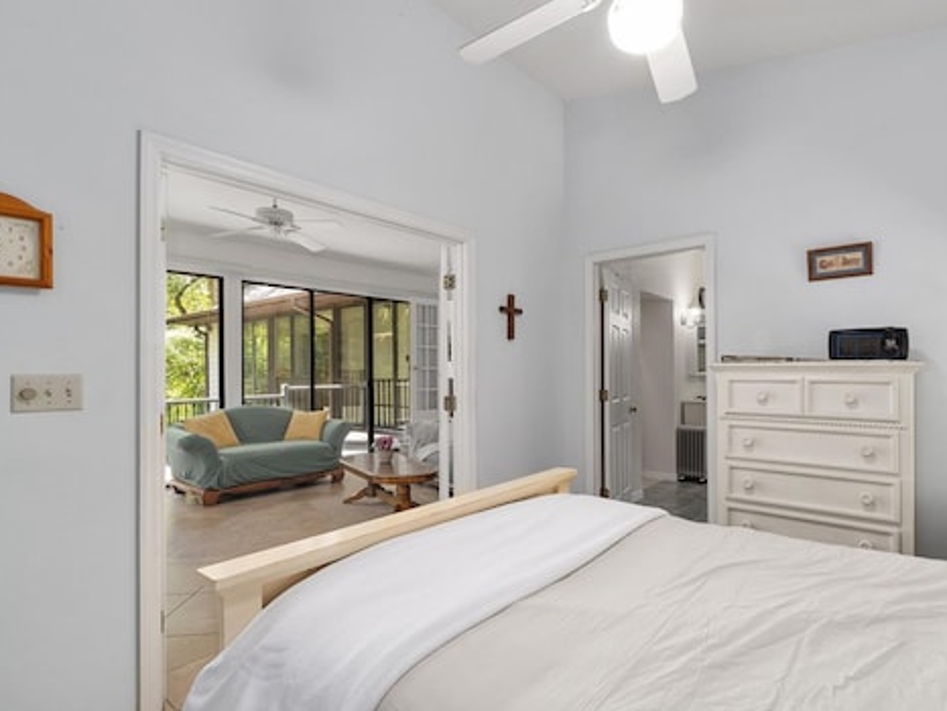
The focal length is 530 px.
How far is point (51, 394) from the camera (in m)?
1.538
